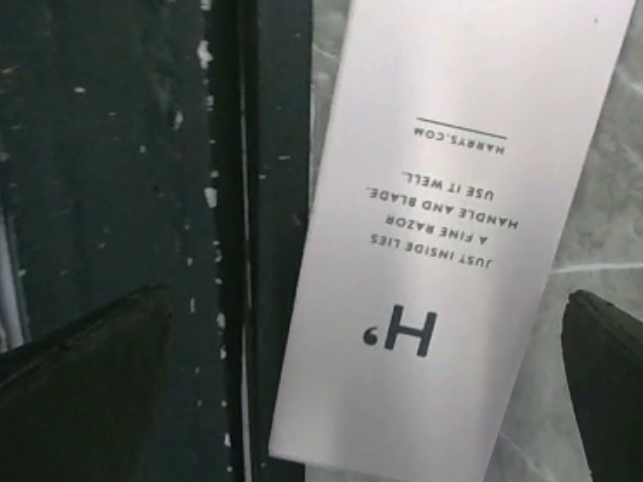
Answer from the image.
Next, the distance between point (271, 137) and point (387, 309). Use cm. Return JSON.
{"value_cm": 5.9}

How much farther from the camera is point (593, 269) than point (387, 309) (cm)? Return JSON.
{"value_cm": 2.4}

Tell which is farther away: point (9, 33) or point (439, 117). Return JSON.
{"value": "point (9, 33)"}

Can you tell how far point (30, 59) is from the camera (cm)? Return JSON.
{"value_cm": 18.6}

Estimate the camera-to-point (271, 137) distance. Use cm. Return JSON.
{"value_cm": 18.7}

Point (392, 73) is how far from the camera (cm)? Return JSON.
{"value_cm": 14.2}

